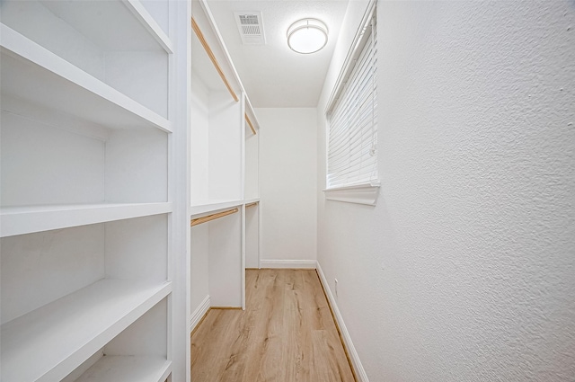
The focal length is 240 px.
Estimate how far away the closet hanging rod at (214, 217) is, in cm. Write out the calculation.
Edge pixels: (190, 223), (238, 209)
True size ≈ 27.3 cm
Size in the image = √((238 − 190)² + (223 − 209)²) = 50 px
Distance = focal length × true size ÷ size in the image = 240 × 27.3 ÷ 50 = 131.0 cm
